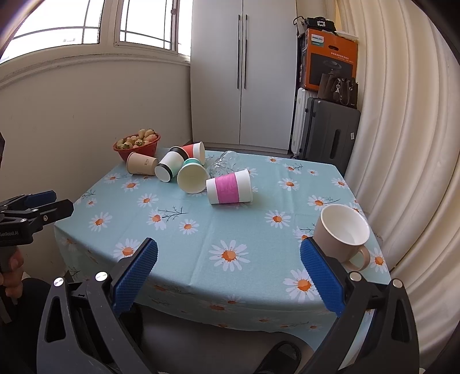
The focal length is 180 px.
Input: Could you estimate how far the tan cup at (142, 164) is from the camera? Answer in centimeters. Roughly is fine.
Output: Roughly 47 centimeters.
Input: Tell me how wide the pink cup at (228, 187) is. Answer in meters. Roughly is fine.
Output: Roughly 0.06 meters.
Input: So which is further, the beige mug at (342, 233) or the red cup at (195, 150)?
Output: The red cup.
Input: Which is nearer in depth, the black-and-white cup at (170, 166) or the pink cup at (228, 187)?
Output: The pink cup.
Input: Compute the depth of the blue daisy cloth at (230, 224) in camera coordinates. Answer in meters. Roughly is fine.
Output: Roughly 0.34 meters.
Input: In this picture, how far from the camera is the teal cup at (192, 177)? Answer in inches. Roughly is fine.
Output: Roughly 16 inches.
